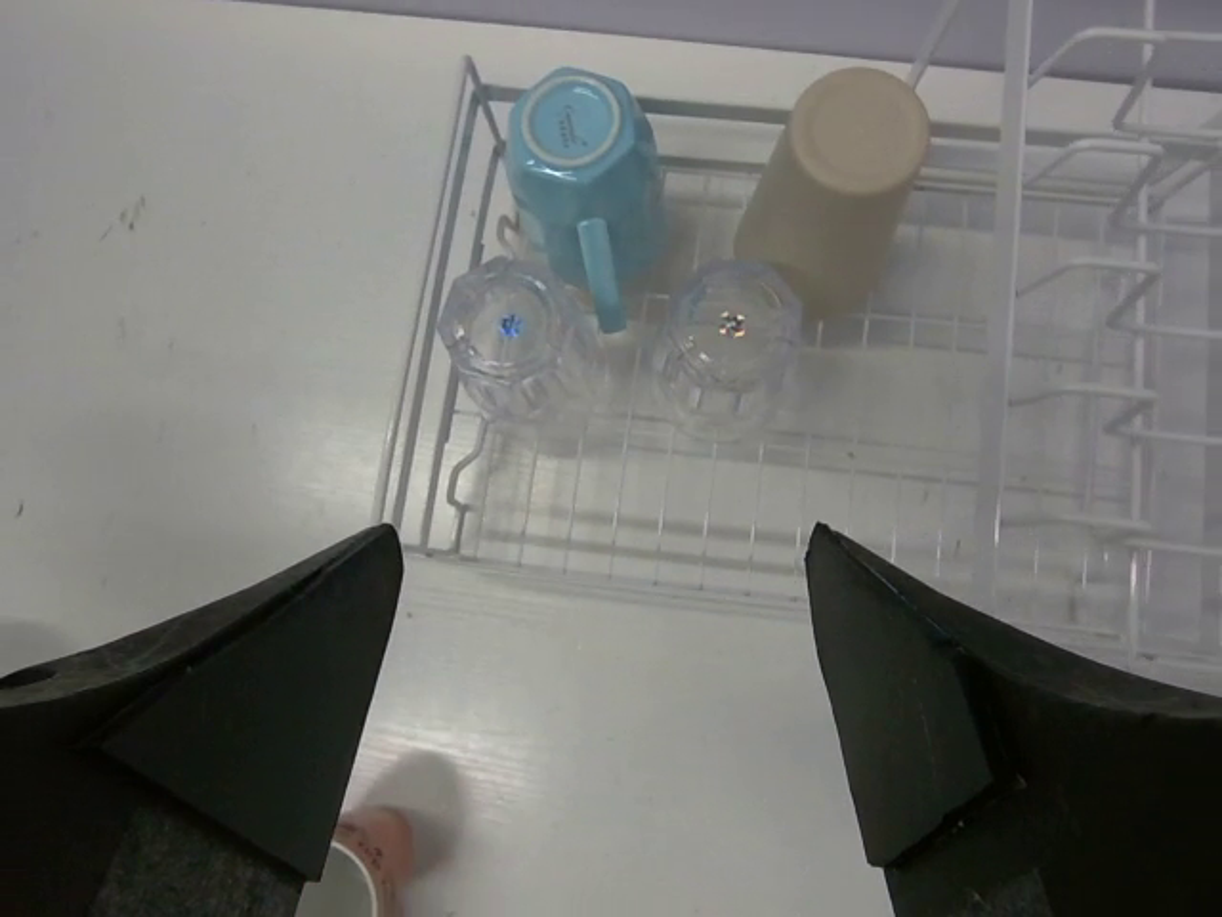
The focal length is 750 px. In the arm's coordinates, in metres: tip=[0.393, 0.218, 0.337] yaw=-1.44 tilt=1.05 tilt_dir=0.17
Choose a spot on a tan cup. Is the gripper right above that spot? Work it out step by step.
Tan cup: pixel (825, 209)
Going straight down, the gripper lands at: (657, 575)
Offset right in the image ≈ 0.082 m
Offset up in the image ≈ 0.159 m
Image right, in the arm's axes = (cos(yaw), sin(yaw)) = (cos(-1.44), sin(-1.44)) = (0.130, -0.991)
Image up, in the arm's axes = (-sin(yaw), cos(yaw)) = (0.991, 0.130)
Move = offset right × image right + offset up × image up = 0.082 × (0.130, -0.991) + 0.159 × (0.991, 0.130) = (0.168, -0.061) m
New position = tip + move = (0.393, 0.218) + (0.168, -0.061) = (0.561, 0.157) m
Distance to move = √(0.168² + (-0.061)²) = 0.179 m
Lined up (within 0.02 m)? 0.179 ≥ 0.02, so no
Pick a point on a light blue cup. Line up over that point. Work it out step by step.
Light blue cup: pixel (583, 167)
Going straight down, the gripper lands at: (657, 575)
Offset right in the image ≈ -0.027 m
Offset up in the image ≈ 0.183 m
Image right, in the arm's axes = (cos(yaw), sin(yaw)) = (cos(-1.44), sin(-1.44)) = (0.130, -0.991)
Image up, in the arm's axes = (-sin(yaw), cos(yaw)) = (0.991, 0.130)
Move = offset right × image right + offset up × image up = -0.027 × (0.130, -0.991) + 0.183 × (0.991, 0.130) = (0.178, 0.051) m
New position = tip + move = (0.393, 0.218) + (0.178, 0.051) = (0.571, 0.269) m
Distance to move = √(0.178² + 0.051²) = 0.185 m
Lined up to begin with (within 0.02 m)? 0.185 ≥ 0.02, so no
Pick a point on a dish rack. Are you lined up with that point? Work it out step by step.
Dish rack: pixel (1075, 505)
Going straight down, the gripper lands at: (657, 575)
Offset right in the image ≈ 0.260 m
Offset up in the image ≈ 0.041 m
Image right, in the arm's axes = (cos(yaw), sin(yaw)) = (cos(-1.44), sin(-1.44)) = (0.130, -0.991)
Image up, in the arm's axes = (-sin(yaw), cos(yaw)) = (0.991, 0.130)
Move = offset right × image right + offset up × image up = 0.260 × (0.130, -0.991) + 0.041 × (0.991, 0.130) = (0.074, -0.252) m
New position = tip + move = (0.393, 0.218) + (0.074, -0.252) = (0.467, -0.034) m
Distance to move = √(0.074² + (-0.252)²) = 0.263 m
Lined up (within 0.02 m)? 0.263 ≥ 0.02, so no
